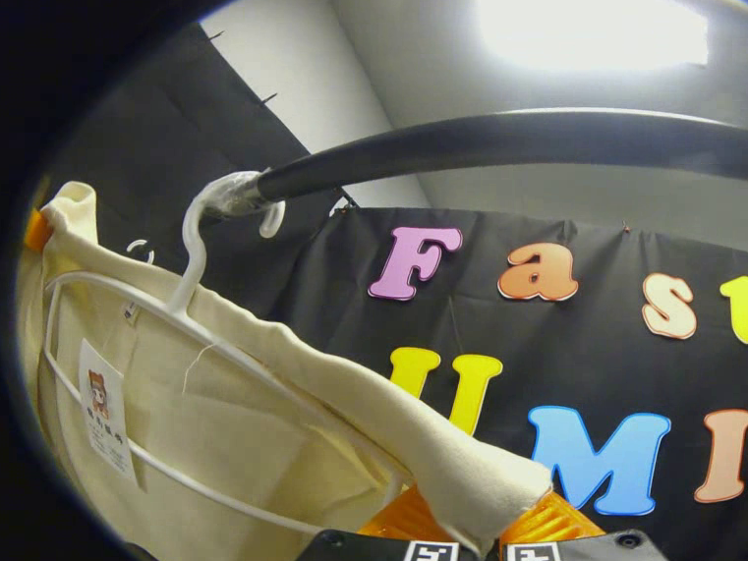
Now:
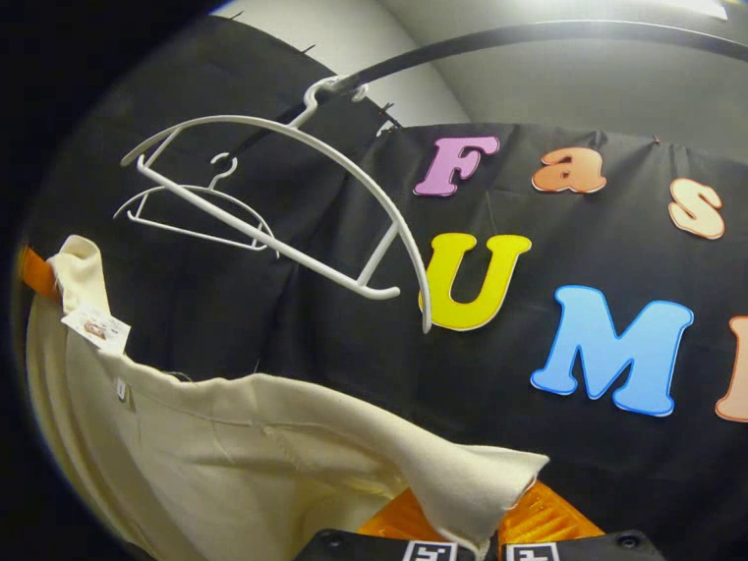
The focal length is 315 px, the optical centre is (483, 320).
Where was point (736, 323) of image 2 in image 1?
[711, 419]
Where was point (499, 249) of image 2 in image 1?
[467, 371]
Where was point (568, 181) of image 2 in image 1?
[537, 286]
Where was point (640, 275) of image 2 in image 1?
[615, 388]
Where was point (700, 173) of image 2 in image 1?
[670, 263]
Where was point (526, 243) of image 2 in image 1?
[496, 365]
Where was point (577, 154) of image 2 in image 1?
[546, 252]
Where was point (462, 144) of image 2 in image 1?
[421, 237]
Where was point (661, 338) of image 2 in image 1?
[640, 448]
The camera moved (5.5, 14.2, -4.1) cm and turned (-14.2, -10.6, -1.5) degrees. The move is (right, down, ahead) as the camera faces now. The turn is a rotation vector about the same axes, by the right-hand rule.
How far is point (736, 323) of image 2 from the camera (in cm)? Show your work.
In image 1: (711, 419)
Lens distortion: too large to triangulate
Depth: about 55.2 cm
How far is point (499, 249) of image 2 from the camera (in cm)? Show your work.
In image 1: (467, 371)
Lens distortion: too large to triangulate
Depth: about 75.9 cm
